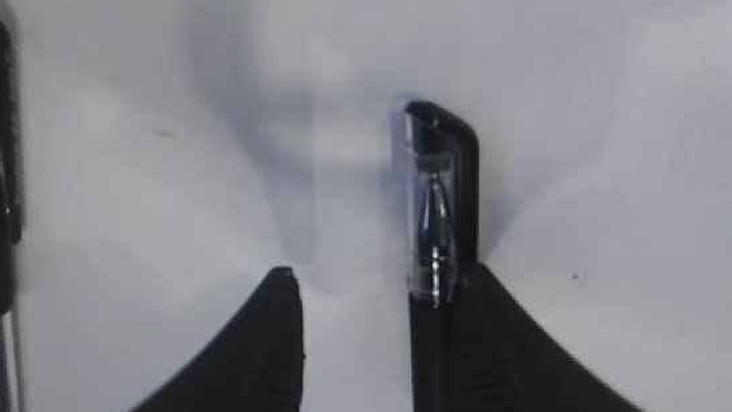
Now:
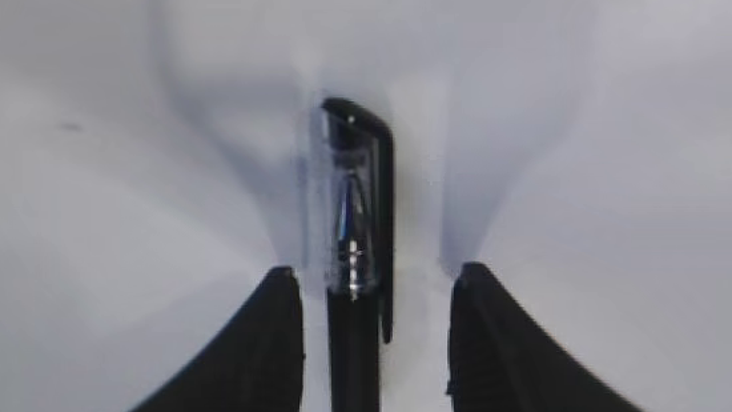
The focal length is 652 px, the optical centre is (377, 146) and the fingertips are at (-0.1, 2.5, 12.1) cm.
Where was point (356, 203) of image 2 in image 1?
[439, 207]
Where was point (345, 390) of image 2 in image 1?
[427, 398]
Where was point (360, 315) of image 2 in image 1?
[441, 322]
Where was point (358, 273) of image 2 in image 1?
[440, 279]
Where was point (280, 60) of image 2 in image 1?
[362, 65]
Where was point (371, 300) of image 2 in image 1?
[454, 307]
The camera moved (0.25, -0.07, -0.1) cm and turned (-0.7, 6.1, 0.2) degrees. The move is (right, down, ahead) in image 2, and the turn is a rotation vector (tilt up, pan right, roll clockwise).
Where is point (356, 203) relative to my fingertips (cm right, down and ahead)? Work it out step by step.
Match in image 1: (439, 207)
Lens distortion: small
With the camera's turn undone = (439, 207) rotated by (0.7, -6.1, -0.2) degrees = (370, 199)
Disparity in x = 370 - 356 = 14 px
Pixels from centre = 370 - 377 = -7 px
Depth = (focal length * move right - pixels from centre * move ahead) / disparity = (652 * 0.25 - (-7) * (-0.1)) / 14 = (163 - 0.7) / 14 = 162.3 / 14 = 11.6 cm
Right of the camera = (x - centre x) * depth / focal length = (356 - 377) * 11.6 / 652 = -0.4 cm
Down from the camera = (y - centre y) * depth / focal length = (203 - 146) * 11.6 / 652 = 1.0 cm
From the fingertips = (right, down, depth) - fingertips = (-0.4, 1.0, 11.6) - (-0.1, 2.5, 12.1) = (-0.3, -1.5, -0.5) cm
Between the fingers? maybe
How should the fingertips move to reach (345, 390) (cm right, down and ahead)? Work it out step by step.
Match in image 1: (427, 398)
Lens distortion: small
With the camera's turn undone = (427, 398) rotated by (0.7, -6.1, -0.2) degrees = (358, 388)
Disparity in x = 358 - 345 = 13 px
Pixels from centre = 358 - 377 = -19 px
Depth = (focal length * move right - pixels from centre * move ahead) / disparity = (652 * 0.25 - (-19) * (-0.1)) / 13 = (163 - 1.9) / 13 = 161.1 / 13 = 12.4 cm
Right of the camera = (x - centre x) * depth / focal length = (345 - 377) * 12.4 / 652 = -0.6 cm
Down from the camera = (y - centre y) * depth / focal length = (390 - 146) * 12.4 / 652 = 4.6 cm
From the fingertips = (right, down, depth) - fingertips = (-0.6, 4.6, 12.4) - (-0.1, 2.5, 12.1) = (-0.5, 2.1, 0.3) cm
Between the fingers? no
